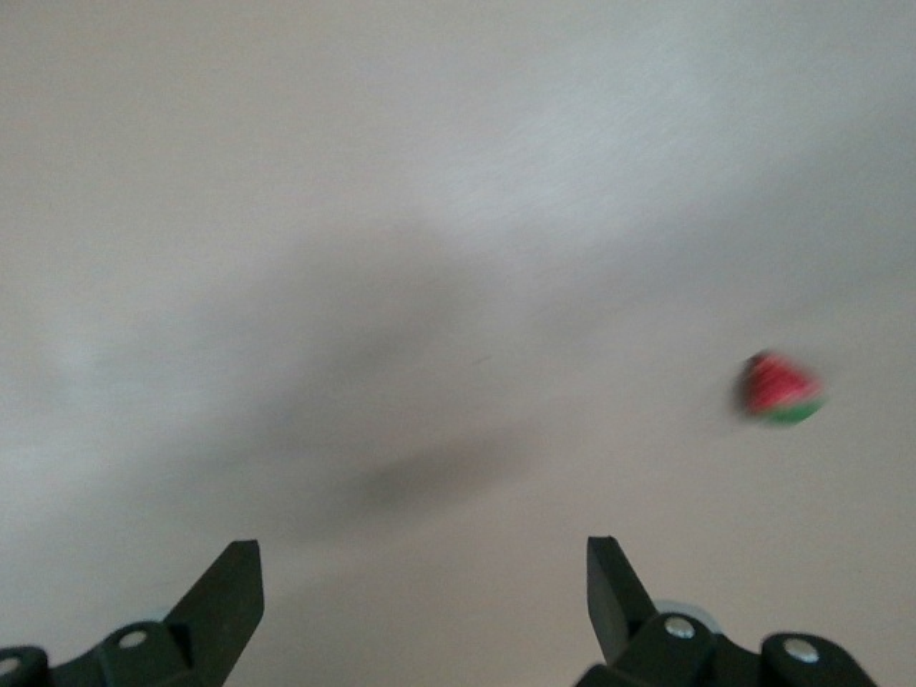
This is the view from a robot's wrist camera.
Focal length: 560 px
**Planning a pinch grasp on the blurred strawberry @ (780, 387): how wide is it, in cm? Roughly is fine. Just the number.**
5

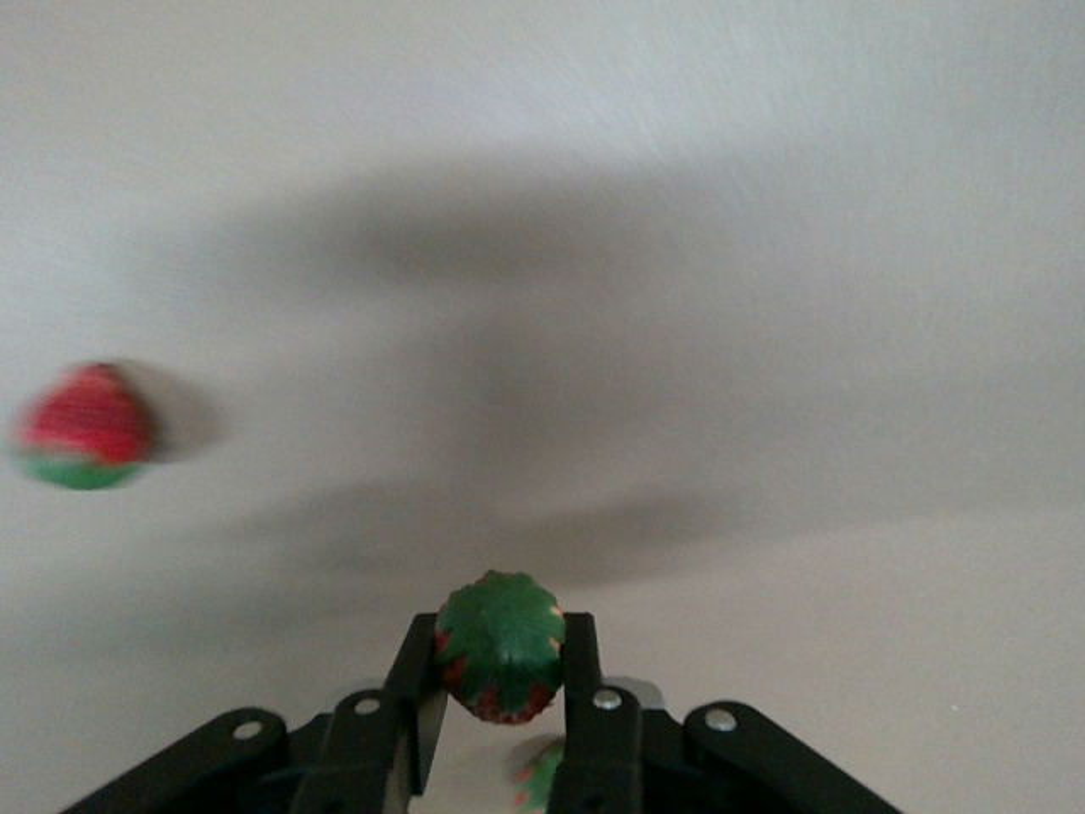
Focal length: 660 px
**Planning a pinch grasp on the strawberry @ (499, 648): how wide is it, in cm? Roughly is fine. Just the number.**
3

